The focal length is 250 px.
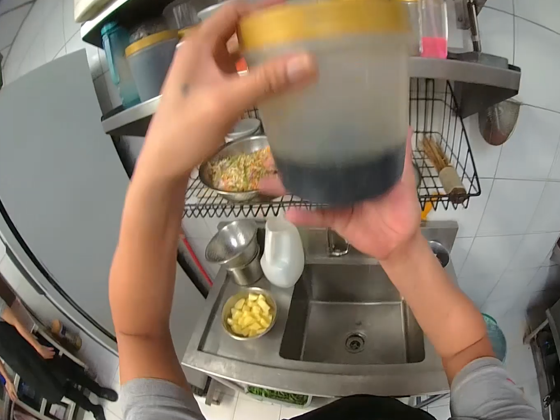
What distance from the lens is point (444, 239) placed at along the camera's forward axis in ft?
2.604

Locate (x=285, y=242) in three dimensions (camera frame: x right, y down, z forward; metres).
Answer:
(0.019, 0.109, 0.834)

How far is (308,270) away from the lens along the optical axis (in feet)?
3.485

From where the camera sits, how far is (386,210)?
246mm

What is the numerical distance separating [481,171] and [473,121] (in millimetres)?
182

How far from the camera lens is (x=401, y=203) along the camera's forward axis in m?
0.240

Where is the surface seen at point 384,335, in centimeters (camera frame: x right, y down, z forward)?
(42.8, 54.2, 90.8)

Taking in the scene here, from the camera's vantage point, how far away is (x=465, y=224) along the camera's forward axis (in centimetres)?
78.3

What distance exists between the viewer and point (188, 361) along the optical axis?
69.0 centimetres

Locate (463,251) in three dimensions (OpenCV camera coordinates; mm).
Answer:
(776, 183, 857)

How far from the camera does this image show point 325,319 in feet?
3.534

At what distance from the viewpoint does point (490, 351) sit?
236 millimetres

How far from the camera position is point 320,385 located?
0.591 m
